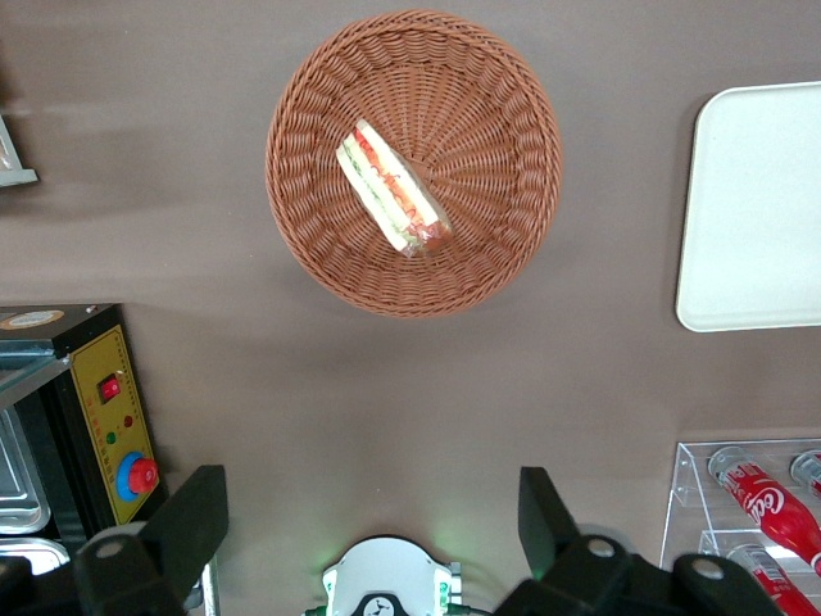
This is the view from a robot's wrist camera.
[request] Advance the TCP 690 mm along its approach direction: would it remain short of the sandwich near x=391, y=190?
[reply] Nope.
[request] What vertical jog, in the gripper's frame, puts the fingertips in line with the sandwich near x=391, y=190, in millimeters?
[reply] Move the gripper 115 mm up.
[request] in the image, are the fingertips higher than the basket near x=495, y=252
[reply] Nope.
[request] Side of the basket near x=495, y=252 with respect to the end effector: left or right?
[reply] I'm going with right.
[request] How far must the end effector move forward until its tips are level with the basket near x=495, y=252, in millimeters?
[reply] 389 mm ahead.
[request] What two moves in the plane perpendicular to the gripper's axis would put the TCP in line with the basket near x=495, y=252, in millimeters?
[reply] Go 103 mm right and 56 mm up.
